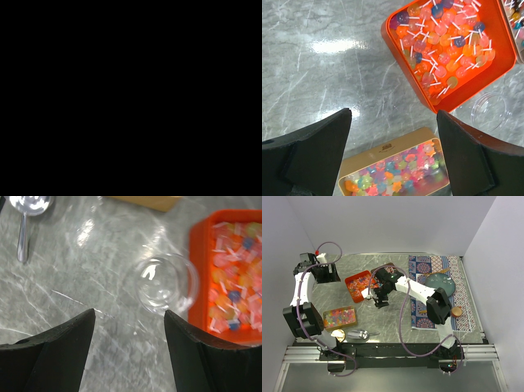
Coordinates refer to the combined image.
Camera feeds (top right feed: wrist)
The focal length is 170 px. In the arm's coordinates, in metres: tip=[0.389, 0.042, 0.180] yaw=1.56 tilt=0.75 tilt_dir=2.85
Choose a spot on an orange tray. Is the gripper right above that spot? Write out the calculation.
Orange tray: pixel (386, 31)
Where the gripper would land: (375, 87)
Gap right in the image ≈ 0.013 m
Gap up in the image ≈ 0.090 m
Image right, in the arm's axes = (cos(yaw), sin(yaw)) = (cos(1.56), sin(1.56)) = (0.011, 1.000)
Image up, in the arm's axes = (-sin(yaw), cos(yaw)) = (-1.000, 0.011)
Move = gap right * image right + gap up * image up = 0.013 * (0.011, 1.000) + 0.090 * (-1.000, 0.011) = (-0.090, 0.014) m
New position = tip + move = (0.389, 0.042) + (-0.090, 0.014) = (0.299, 0.056) m
Length of the move = sqrt((-0.090)^2 + 0.014^2) = 0.091 m
Lined up (within 0.02 m)? 0.091 >= 0.02, so no
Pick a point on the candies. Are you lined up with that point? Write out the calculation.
Candies: pixel (445, 44)
Where the gripper would land: (375, 87)
Gap right in the image ≈ 0.130 m
Gap up in the image ≈ 0.079 m
Image right, in the arm's axes = (cos(yaw), sin(yaw)) = (cos(1.56), sin(1.56)) = (0.011, 1.000)
Image up, in the arm's axes = (-sin(yaw), cos(yaw)) = (-1.000, 0.011)
Move = gap right * image right + gap up * image up = 0.130 * (0.011, 1.000) + 0.079 * (-1.000, 0.011) = (-0.078, 0.131) m
New position = tip + move = (0.389, 0.042) + (-0.078, 0.131) = (0.311, 0.173) m
Length of the move = sqrt((-0.078)^2 + 0.131^2) = 0.152 m
Lined up (within 0.02 m)? 0.152 >= 0.02, so no
